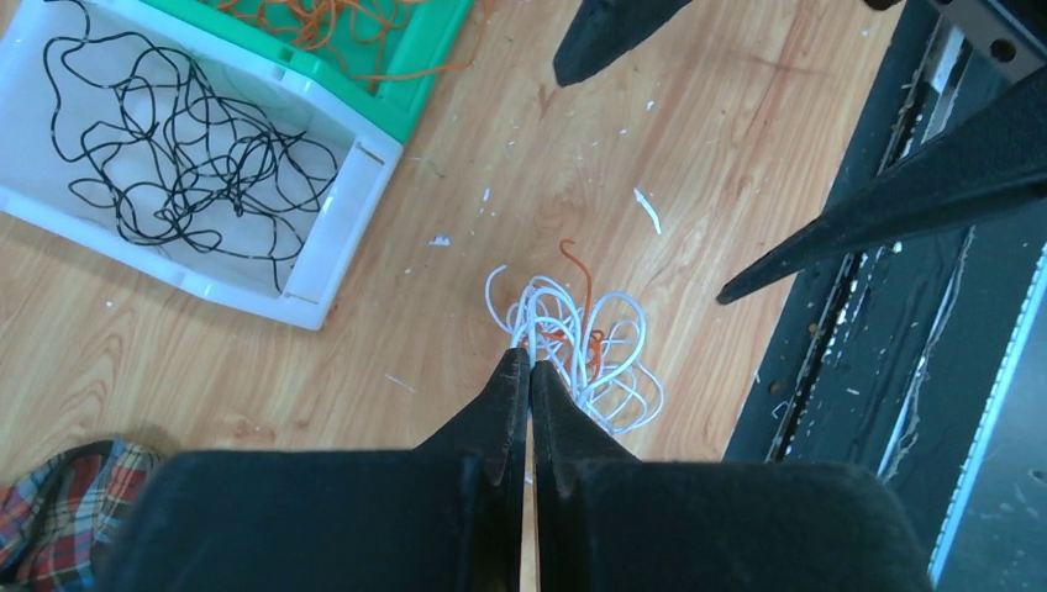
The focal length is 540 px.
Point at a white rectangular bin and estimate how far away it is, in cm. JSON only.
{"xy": [230, 210], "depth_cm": 32.5}
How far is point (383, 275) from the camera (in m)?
0.339
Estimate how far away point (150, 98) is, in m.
0.308
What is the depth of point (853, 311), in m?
0.360
